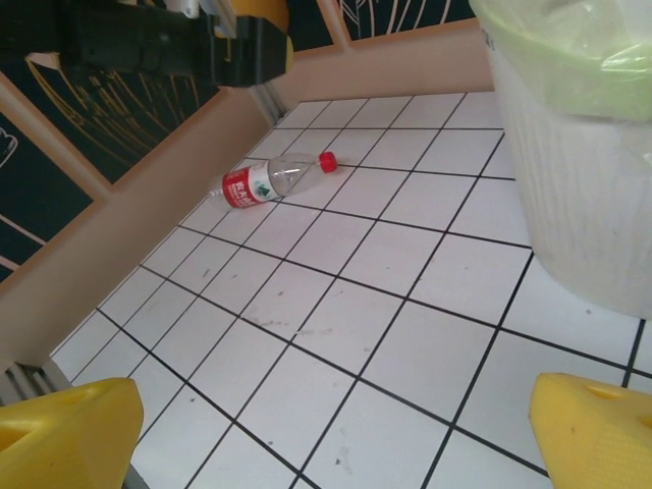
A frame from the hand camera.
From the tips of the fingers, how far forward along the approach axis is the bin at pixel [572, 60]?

around 14.8 cm

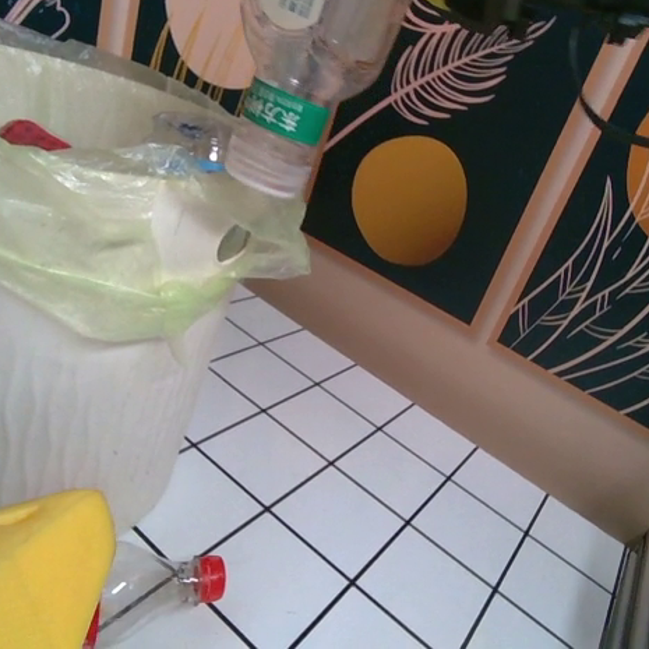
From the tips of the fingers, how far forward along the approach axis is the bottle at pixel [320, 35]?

around 20.6 cm

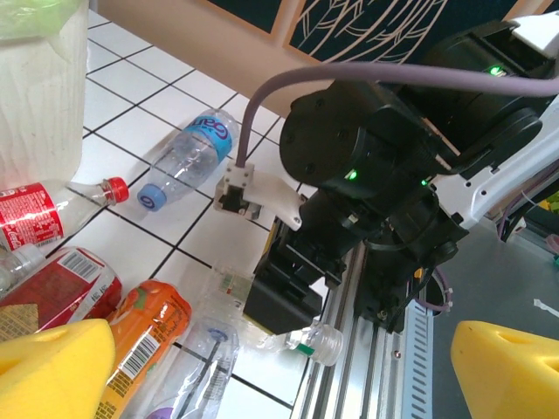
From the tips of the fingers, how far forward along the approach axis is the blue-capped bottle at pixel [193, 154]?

around 36.3 cm

